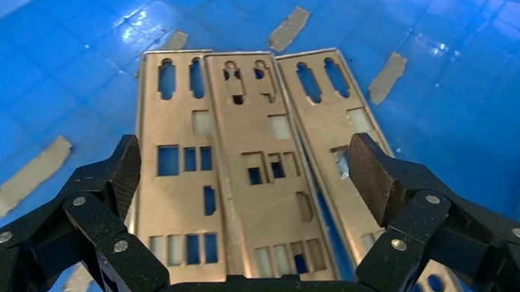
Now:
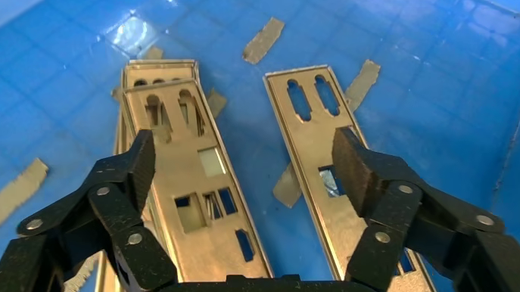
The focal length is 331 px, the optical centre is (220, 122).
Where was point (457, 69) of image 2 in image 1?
[485, 66]
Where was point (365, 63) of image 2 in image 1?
[391, 55]
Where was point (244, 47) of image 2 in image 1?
[270, 34]
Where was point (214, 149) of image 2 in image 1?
moved
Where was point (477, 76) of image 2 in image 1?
[505, 73]
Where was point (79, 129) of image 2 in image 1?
[102, 109]
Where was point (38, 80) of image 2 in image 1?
[62, 59]
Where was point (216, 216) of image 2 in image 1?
moved
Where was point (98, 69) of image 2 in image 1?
[122, 50]
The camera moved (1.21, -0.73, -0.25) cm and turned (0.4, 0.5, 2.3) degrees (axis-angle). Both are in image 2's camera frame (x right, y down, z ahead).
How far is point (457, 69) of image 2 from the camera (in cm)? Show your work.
Match in image 1: (485, 66)
Lens distortion: small
With the camera's turn undone = (485, 66) rotated by (-0.4, -0.5, -2.3) degrees = (478, 58)
Disparity in x = 478 − 457 = 21 px
Pixels from centre = 478 − 220 = 258 px
Depth = (focal length × move right − pixels from centre × move ahead) ÷ disparity = (331 × 1.21 − 258 × (-0.25)) ÷ 21 = (400.51 − (-64.5)) ÷ 21 = 465.01 ÷ 21 = 22.1 cm
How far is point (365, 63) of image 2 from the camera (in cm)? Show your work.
Match in image 1: (391, 55)
Lens distortion: small
With the camera's turn undone = (391, 55) rotated by (-0.4, -0.5, -2.3) degrees = (384, 51)
Disparity in x = 384 − 365 = 19 px
Pixels from centre = 384 − 220 = 164 px
Depth = (focal length × move right − pixels from centre × move ahead) ÷ disparity = (331 × 1.21 − 164 × (-0.25)) ÷ 19 = (400.51 − (-41)) ÷ 19 = 441.51 ÷ 19 = 23.2 cm
